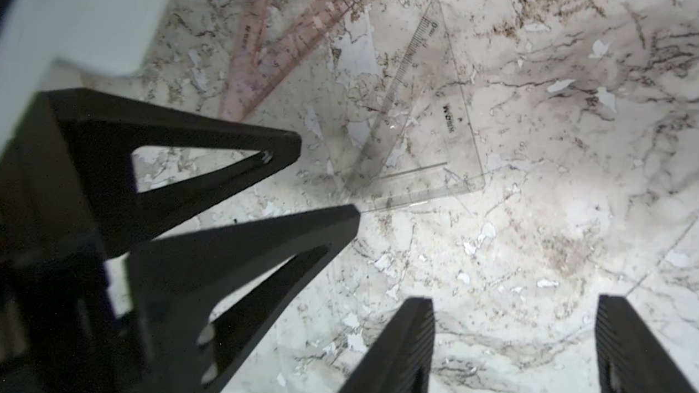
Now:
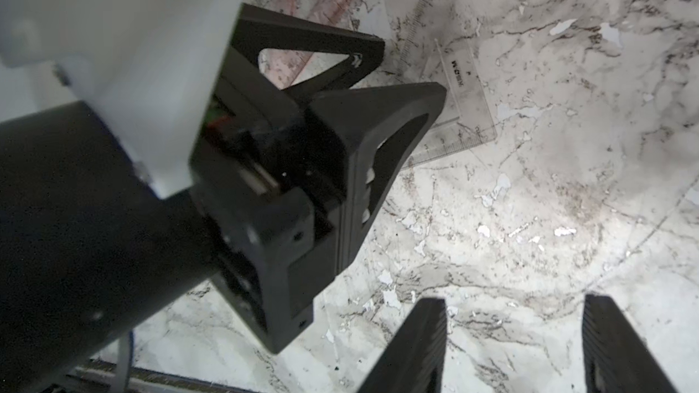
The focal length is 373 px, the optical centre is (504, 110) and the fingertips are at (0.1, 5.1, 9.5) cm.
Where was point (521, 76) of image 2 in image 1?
[514, 128]
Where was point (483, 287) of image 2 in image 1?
[459, 334]
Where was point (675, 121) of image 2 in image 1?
[661, 187]
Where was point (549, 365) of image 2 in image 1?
out of view
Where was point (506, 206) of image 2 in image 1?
[489, 255]
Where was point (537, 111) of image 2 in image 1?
[528, 165]
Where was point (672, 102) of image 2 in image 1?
[659, 169]
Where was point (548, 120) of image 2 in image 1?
[539, 174]
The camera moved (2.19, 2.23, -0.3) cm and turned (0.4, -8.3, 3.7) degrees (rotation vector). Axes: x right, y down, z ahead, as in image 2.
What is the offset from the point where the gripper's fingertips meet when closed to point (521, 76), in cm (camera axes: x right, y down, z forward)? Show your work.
In image 1: (514, 128)
Lens distortion: small
Corrected for the turn = (514, 128) rotated by (-0.4, 8.3, -3.7) degrees = (570, 128)
Shift in y = 128 - 76 = 52 px
Pixels from centre = 128 - 110 = 18 px
Depth = (focal length × move down - pixels from centre × move ahead) / shift = (373 × 2.23 - 18 × (-0.3)) / 52 = (831.79 - (-5.4)) / 52 = 837.19 / 52 = 16.1 cm
Right of the camera = (x - centre x) × depth / focal length = (521 - 504) × 16.1 / 373 = 0.7 cm
Down from the camera = (y - centre y) × depth / focal length = (76 - 110) × 16.1 / 373 = -1.5 cm
From the fingertips = (right, down, depth) - fingertips = (0.7, -1.5, 16.1) - (0.1, 5.1, 9.5) = (0.6, -6.6, 6.6) cm
Is that point where the fingertips would close? no
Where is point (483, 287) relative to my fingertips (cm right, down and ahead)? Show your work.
In image 1: (459, 334)
Lens distortion: small
Corrected for the turn = (459, 334) rotated by (-0.4, 8.3, -3.7) degrees = (528, 337)
Shift in y = 337 - 287 = 50 px
Pixels from centre = 337 - 110 = 227 px
Depth = (focal length × move down - pixels from centre × move ahead) / shift = (373 × 2.23 - 227 × (-0.3)) / 50 = (831.79 - (-68.1)) / 50 = 899.89 / 50 = 18.0 cm
Right of the camera ≈ -1.0 cm
Down from the camera ≈ 8.0 cm
From the fingertips = (right, down, depth) - fingertips = (-1.0, 8.0, 18.0) - (0.1, 5.1, 9.5) = (-1.1, 2.9, 8.5) cm
Is that point where the fingertips would close? no
